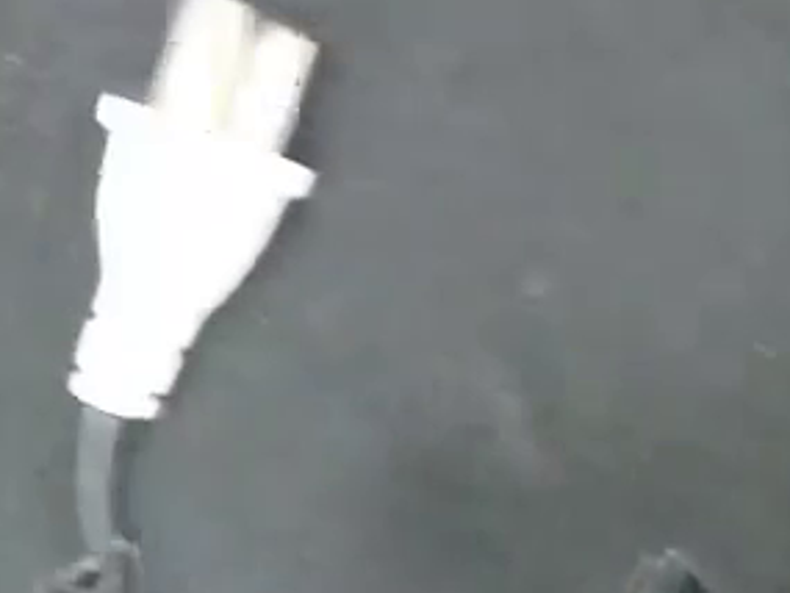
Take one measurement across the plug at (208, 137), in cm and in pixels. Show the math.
Actual span ≈ 4.6 cm
Edge pixels: (87, 316), (286, 25)
Span in pixels = √((286 − 87)² + (316 − 25)²) = 353 px
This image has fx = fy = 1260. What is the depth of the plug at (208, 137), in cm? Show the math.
Depth = focal length × actual span / span in pixels = 1260 × 4.6 / 353 = 16.4 cm
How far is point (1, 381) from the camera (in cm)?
16.7
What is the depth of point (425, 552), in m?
0.172
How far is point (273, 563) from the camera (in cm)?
17.1
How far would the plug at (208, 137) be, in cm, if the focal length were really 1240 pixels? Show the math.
Depth = focal length × actual span / span in pixels = 1240 × 4.6 / 353 = 16.2 cm
